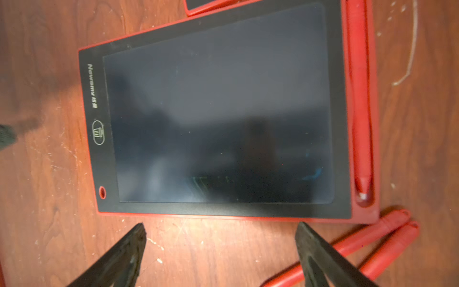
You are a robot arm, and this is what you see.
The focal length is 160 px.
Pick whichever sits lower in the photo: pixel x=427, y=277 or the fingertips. pixel x=427, y=277
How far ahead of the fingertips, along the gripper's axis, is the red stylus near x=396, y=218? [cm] 0.7 cm
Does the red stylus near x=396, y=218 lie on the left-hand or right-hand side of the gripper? right
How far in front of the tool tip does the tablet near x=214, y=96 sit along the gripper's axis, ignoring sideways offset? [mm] 57 mm
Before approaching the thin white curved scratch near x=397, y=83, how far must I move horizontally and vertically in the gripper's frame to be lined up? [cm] right by 10.2 cm, then up by 7.5 cm
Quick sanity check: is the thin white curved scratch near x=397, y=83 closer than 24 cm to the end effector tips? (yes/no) yes
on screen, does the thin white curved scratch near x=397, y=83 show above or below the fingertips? above
